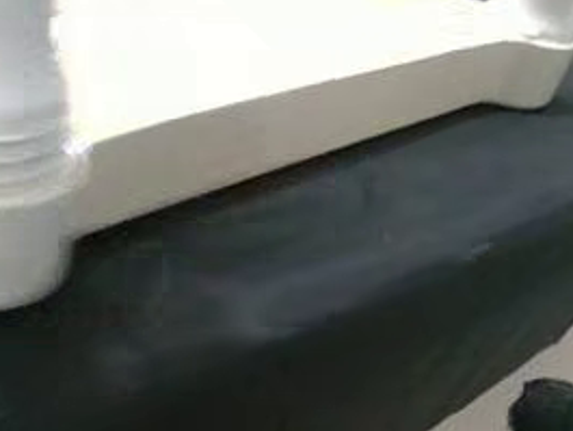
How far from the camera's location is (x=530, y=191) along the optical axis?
1.200ft

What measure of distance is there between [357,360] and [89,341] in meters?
0.090

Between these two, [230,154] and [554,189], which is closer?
[230,154]

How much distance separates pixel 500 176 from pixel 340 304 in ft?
0.465

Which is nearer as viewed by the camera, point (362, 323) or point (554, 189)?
point (362, 323)

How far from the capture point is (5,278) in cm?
20.5

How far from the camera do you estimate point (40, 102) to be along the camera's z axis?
0.203 meters

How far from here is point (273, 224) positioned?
0.287 metres

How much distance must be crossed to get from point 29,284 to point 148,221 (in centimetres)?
6.3

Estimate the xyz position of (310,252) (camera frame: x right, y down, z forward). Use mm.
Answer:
(8, 12, 277)

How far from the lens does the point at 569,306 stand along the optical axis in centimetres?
40.5

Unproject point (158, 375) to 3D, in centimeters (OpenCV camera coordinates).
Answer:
(-3.0, 3.9, 20.7)

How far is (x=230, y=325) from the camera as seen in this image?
0.231 m

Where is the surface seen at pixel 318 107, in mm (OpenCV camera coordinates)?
(12, -39, 327)

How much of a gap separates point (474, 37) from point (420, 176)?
112 mm

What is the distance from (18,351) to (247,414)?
0.213 feet

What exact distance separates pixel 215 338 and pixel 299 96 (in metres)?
0.118

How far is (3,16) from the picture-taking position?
19.2 centimetres

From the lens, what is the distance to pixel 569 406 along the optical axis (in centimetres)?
10.0

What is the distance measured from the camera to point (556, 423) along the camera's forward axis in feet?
0.331
